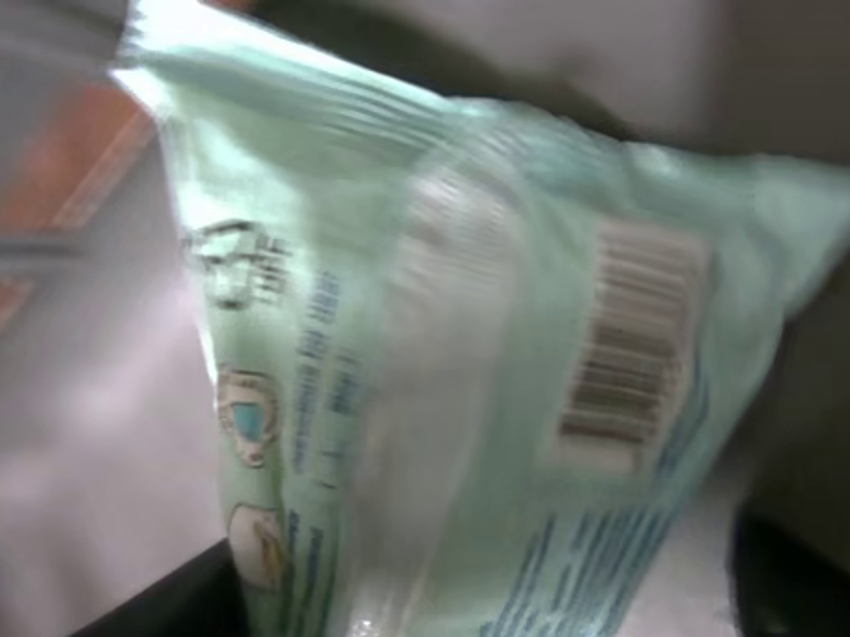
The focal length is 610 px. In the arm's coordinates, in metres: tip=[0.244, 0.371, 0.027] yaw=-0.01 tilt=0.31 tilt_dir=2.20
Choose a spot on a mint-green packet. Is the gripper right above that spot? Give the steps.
Mint-green packet: pixel (505, 286)
Spot straight below the gripper: (508, 532)
Error right in the picture ~ 0.002 m
Error up in the picture ~ 0.042 m
Picture right, in the arm's axes = (cos(yaw), sin(yaw)) = (cos(-0.01), sin(-0.01)) = (1.000, -0.010)
Picture up, in the arm's axes = (-sin(yaw), cos(yaw)) = (0.010, 1.000)
Move = error right * picture right + error up * picture up = 0.002 * (1.000, -0.010) + 0.042 * (0.010, 1.000) = (0.002, 0.042) m
Goal = tip + move = (0.244, 0.371) + (0.002, 0.042) = (0.246, 0.413) m
Distance to move = sqrt(0.002**2 + 0.042**2) = 0.042 m
Lined up (within 0.02 m)? 0.042 >= 0.02, so no
